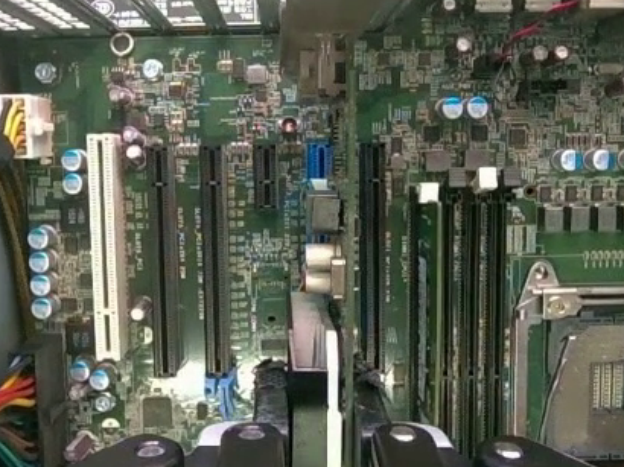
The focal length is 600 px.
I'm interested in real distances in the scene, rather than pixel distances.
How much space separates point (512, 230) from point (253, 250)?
10.2cm

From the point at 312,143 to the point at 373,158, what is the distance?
0.078 feet

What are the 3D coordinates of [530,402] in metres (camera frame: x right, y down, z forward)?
(0.088, 0.068, 0.248)

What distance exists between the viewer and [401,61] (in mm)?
230

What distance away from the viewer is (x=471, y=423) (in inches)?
9.76

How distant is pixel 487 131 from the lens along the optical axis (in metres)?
0.234

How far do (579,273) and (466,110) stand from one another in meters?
0.080

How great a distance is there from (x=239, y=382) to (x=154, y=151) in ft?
0.321

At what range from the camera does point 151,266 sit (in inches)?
9.18

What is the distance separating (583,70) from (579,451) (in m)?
0.152

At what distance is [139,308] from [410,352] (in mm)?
108

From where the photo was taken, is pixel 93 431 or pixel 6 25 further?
pixel 93 431

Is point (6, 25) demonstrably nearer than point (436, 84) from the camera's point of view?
Yes

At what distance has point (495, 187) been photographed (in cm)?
22.2

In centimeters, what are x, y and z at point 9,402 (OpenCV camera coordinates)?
(-10.4, 5.8, 20.3)

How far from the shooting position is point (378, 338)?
24.1 cm

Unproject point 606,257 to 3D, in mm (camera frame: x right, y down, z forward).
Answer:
(116, 9, 243)

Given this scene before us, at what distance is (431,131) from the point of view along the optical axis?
0.233 meters

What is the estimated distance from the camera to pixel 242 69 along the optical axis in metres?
0.228

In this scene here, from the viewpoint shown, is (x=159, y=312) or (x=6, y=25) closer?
(x=6, y=25)

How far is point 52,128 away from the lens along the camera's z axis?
0.219m
